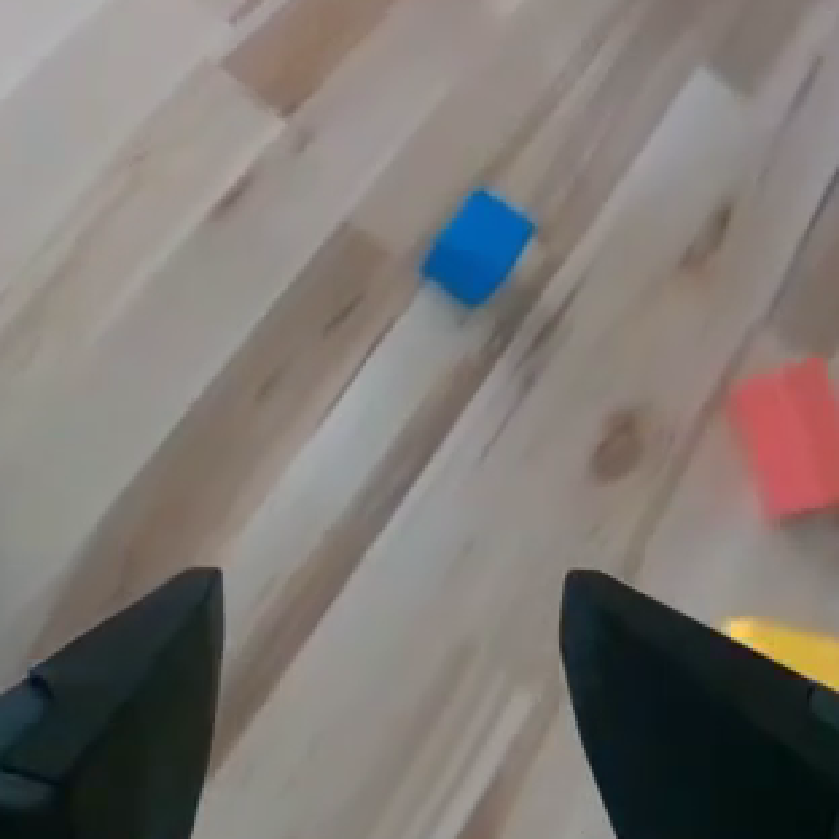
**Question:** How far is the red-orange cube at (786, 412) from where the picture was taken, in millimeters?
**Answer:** around 367 millimeters

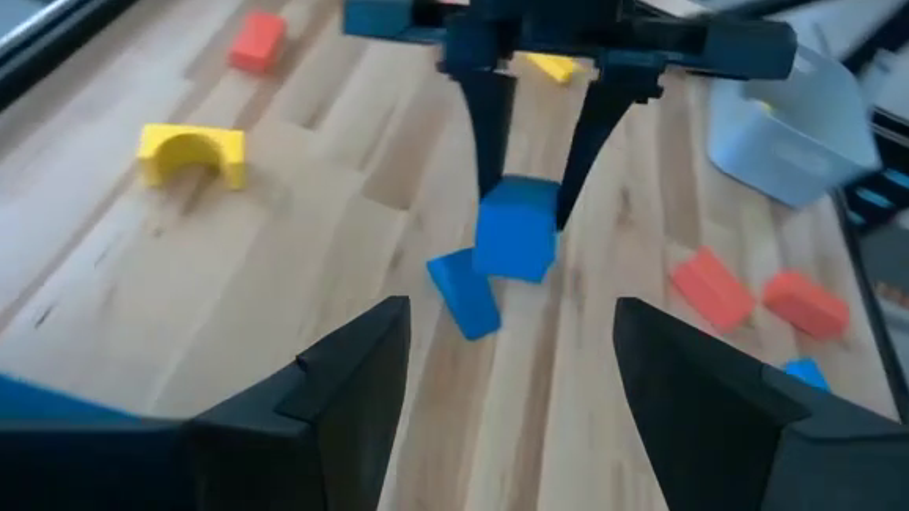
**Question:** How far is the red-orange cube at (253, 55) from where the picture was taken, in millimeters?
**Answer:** around 415 millimeters

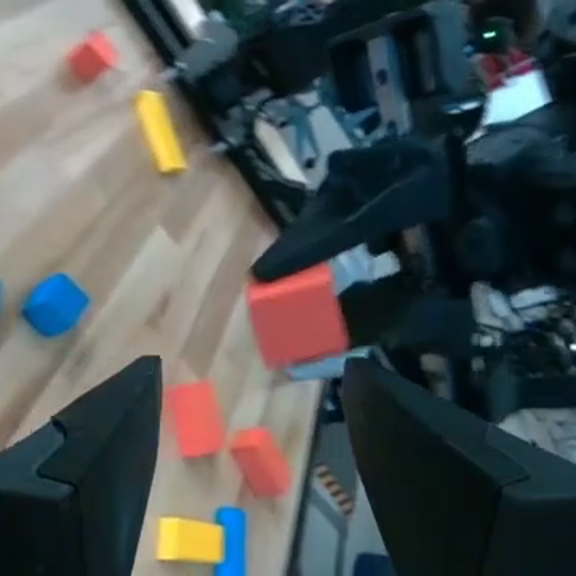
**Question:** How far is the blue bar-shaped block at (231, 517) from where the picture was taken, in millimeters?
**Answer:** around 454 millimeters

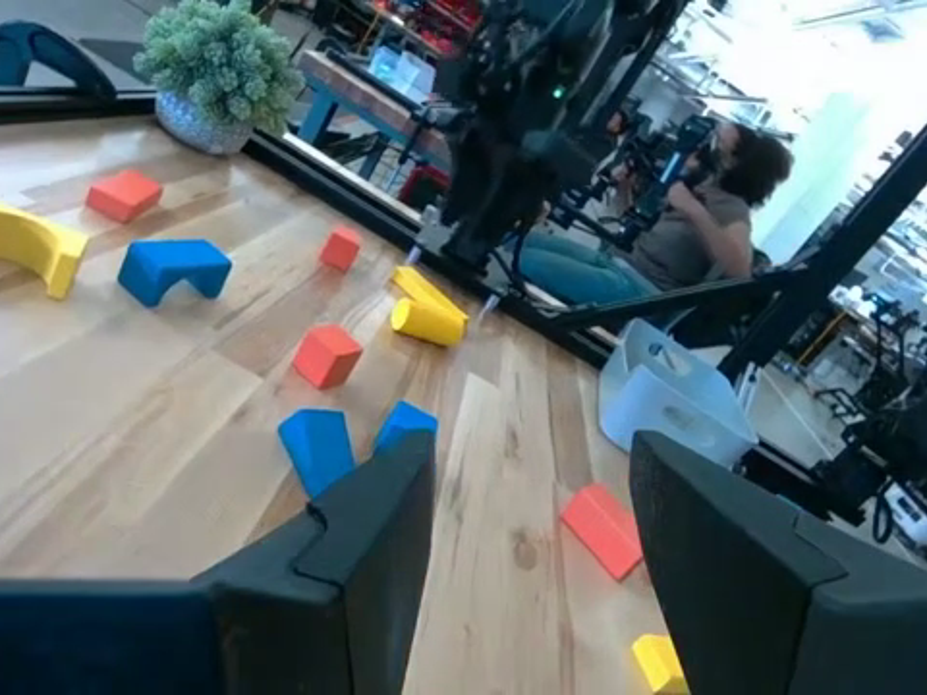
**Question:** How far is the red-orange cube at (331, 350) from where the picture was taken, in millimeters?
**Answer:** around 414 millimeters

